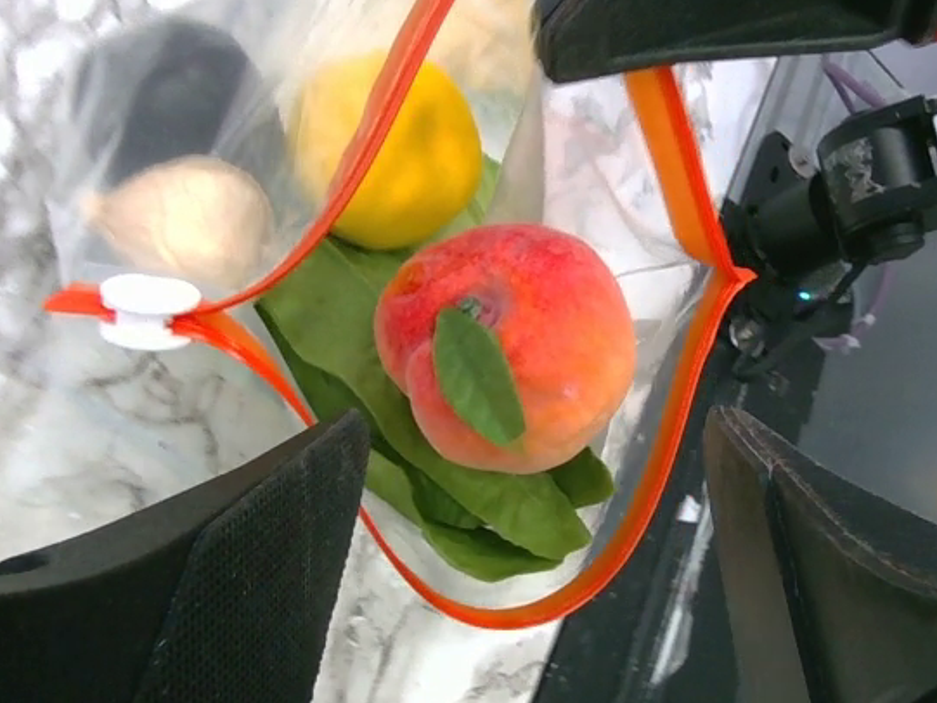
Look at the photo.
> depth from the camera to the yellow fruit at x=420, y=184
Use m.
About 0.263 m.
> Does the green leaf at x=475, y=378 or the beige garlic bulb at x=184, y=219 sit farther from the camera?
The beige garlic bulb.
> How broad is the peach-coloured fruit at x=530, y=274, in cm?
About 6.3 cm.
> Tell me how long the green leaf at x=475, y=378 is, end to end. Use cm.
About 3.6 cm.
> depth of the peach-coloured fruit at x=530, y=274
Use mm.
About 194 mm.
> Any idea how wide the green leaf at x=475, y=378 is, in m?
About 0.018 m.
